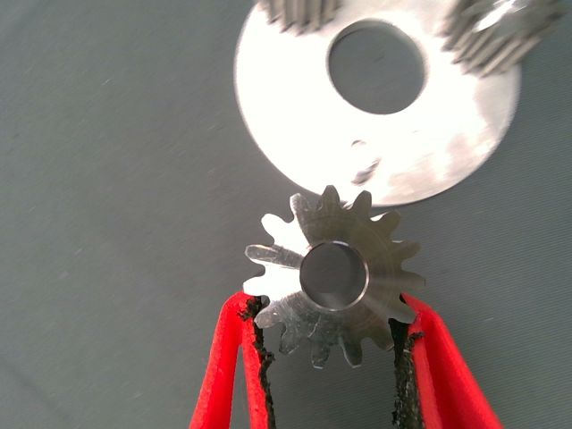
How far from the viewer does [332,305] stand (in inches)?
3.09

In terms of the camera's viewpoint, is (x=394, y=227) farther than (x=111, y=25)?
No

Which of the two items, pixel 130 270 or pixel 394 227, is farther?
pixel 130 270

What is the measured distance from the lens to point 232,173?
16.7cm

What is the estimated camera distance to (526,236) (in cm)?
16.5

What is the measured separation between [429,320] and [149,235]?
5.19 inches

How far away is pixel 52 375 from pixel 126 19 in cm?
17.7

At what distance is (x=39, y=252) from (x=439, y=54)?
21.4 centimetres

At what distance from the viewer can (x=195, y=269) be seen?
6.40 inches

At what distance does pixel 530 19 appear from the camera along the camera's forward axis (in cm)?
13.9

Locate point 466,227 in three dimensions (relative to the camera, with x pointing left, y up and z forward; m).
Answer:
(-0.083, -0.004, 0.165)

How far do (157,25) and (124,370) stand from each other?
0.169 meters

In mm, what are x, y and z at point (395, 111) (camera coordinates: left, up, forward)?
(-50, 52, 169)

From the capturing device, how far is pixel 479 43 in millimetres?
149

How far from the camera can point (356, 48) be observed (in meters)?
0.172

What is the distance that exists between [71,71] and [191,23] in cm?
6.5

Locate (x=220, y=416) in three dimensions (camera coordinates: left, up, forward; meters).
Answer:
(0.013, -0.037, 0.064)

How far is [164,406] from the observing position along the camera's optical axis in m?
0.157

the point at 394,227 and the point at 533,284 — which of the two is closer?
the point at 394,227

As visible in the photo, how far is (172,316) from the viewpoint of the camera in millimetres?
161
